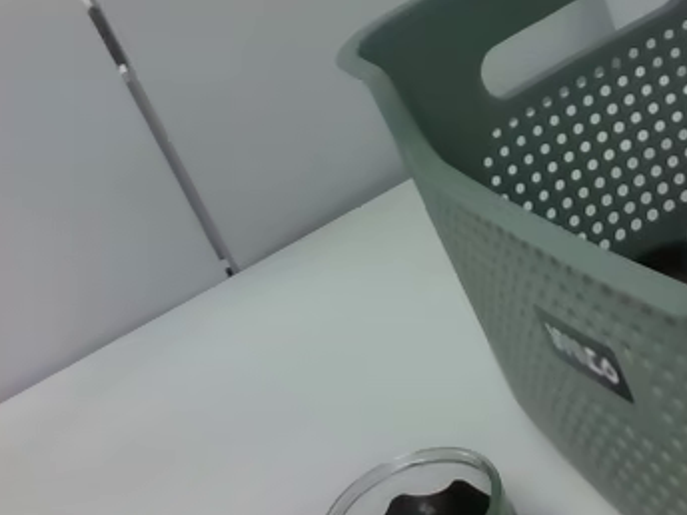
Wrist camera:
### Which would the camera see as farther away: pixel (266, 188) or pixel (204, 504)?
pixel (266, 188)

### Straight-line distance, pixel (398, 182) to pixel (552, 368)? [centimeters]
41.8 centimetres

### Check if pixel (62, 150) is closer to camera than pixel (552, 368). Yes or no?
no

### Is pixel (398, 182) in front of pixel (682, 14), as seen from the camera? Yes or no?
no

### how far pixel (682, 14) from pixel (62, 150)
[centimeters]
40.0 centimetres

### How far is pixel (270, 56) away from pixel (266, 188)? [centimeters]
9.2 centimetres

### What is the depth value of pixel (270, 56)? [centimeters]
80.4 centimetres

